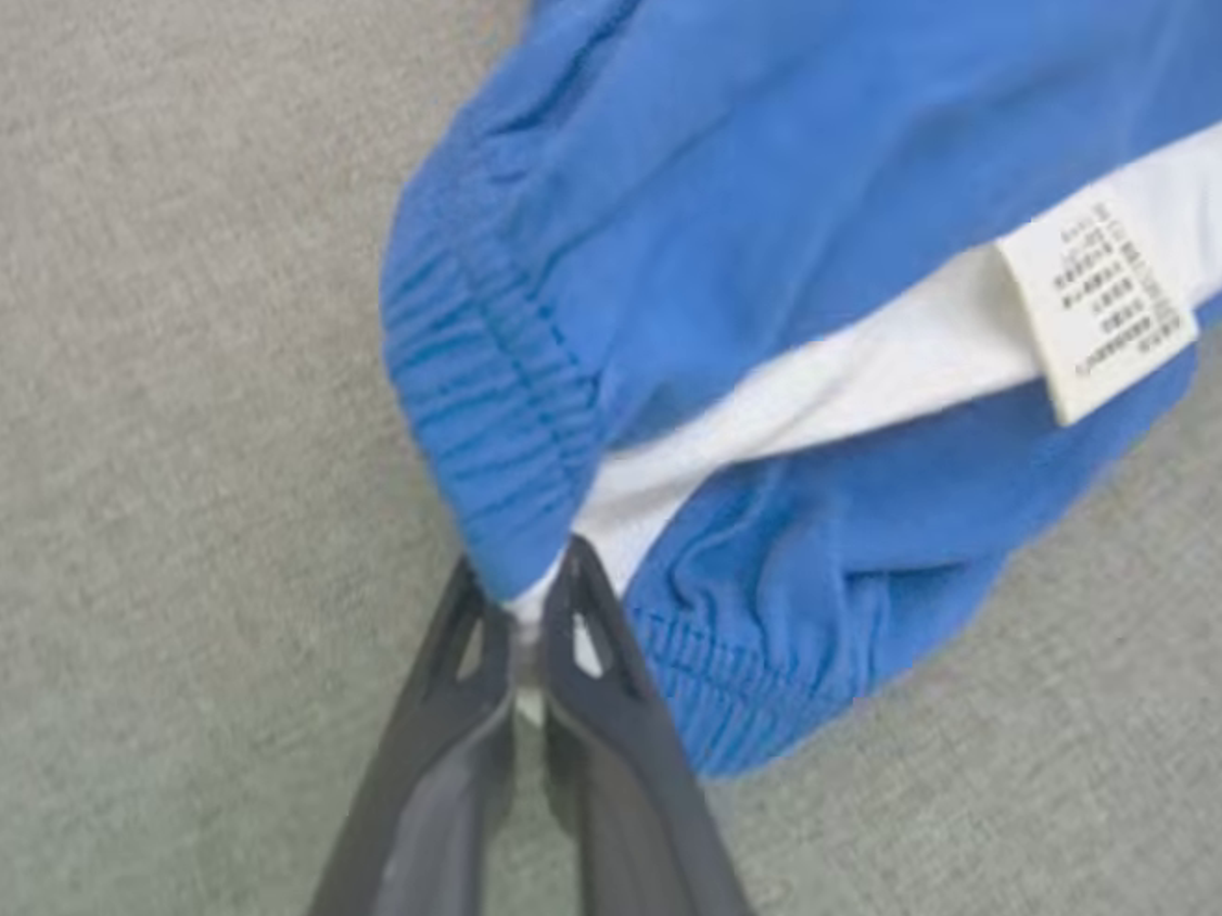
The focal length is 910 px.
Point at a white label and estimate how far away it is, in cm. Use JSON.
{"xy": [1111, 323], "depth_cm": 12.2}
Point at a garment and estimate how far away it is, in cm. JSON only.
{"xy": [846, 58], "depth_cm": 10.5}
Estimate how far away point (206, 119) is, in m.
0.183
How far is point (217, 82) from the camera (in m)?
0.187
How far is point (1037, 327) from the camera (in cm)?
12.0
